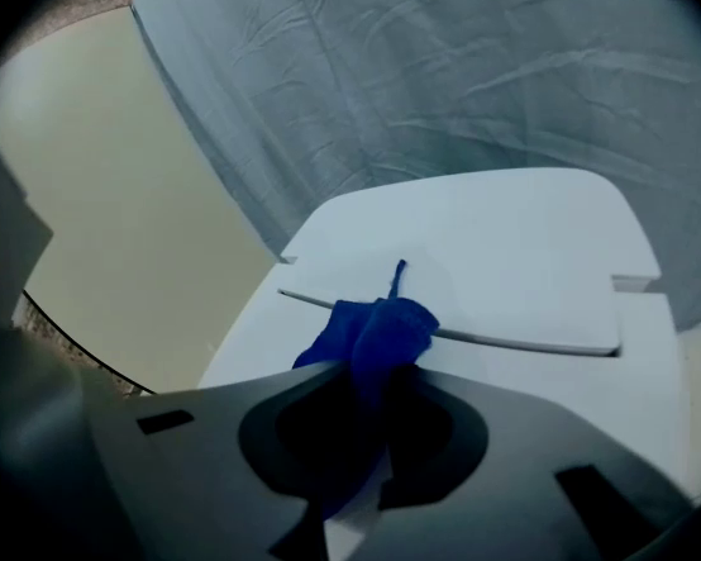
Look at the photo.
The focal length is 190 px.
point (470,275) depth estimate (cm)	12.2
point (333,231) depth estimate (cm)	24.6
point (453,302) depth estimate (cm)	12.0
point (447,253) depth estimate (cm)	14.1
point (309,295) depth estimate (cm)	20.0
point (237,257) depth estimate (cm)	79.2
